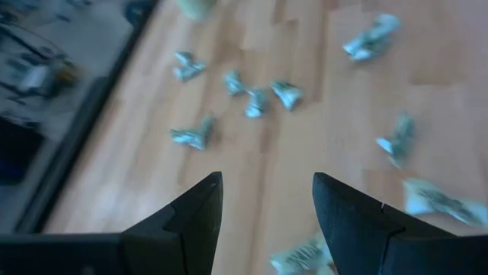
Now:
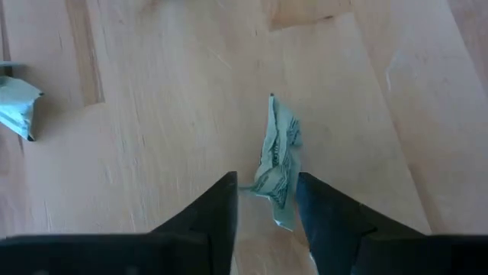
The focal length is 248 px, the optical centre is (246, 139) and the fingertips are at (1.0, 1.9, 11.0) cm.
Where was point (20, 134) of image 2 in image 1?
[287, 107]
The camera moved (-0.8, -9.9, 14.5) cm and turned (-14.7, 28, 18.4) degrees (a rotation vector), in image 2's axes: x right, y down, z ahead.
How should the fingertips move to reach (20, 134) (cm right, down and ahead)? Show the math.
Match in image 1: (287, 107)
Lens distortion: small
With the camera's turn undone = (287, 107) rotated by (14.7, -28, -18.4) degrees = (137, 43)
Parallax in x = 137 - 20 = 117 px
Pixels from centre = 137 - 246 = -109 px
Depth = (focal length · move right - pixels from centre · move ahead) / parallax = (248 · (-0.8) - (-109) · 14.5) / 117 = (-198.4 - (-1580.5)) / 117 = 1382.1 / 117 = 11.8 cm
Right of the camera ≈ -10.9 cm
Down from the camera ≈ -0.3 cm
Offset = (right, down, depth) - fingertips = (-10.9, -0.3, 11.8) - (1.0, 1.9, 11.0) = (-11.9, -2.2, 0.8) cm
Would closing now pinch that exact spot? no
